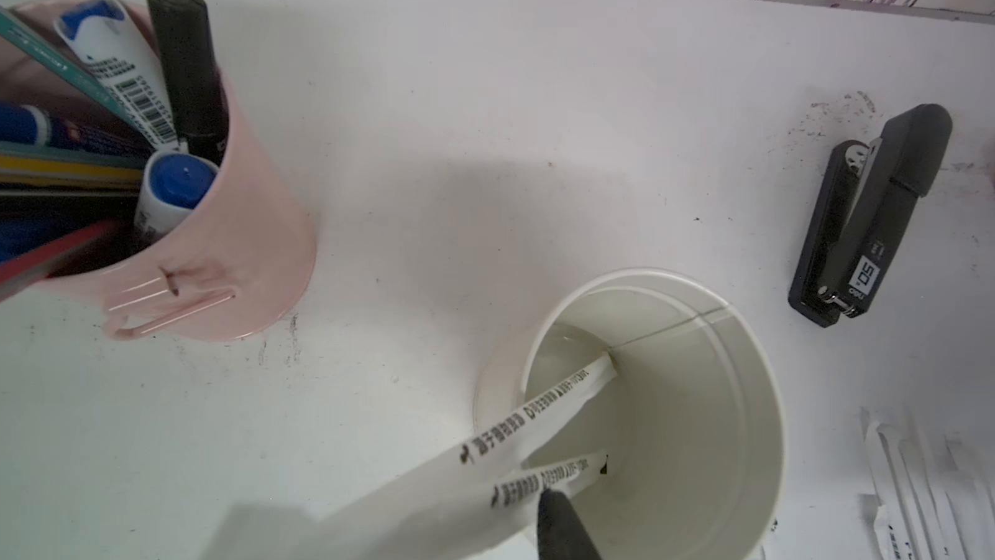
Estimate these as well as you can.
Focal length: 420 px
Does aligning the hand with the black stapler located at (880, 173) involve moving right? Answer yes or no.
yes
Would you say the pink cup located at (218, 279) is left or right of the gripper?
left
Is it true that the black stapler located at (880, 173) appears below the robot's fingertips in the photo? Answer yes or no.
no
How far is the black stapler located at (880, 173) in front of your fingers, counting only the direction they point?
~21.3 cm
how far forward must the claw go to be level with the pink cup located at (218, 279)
~7.9 cm
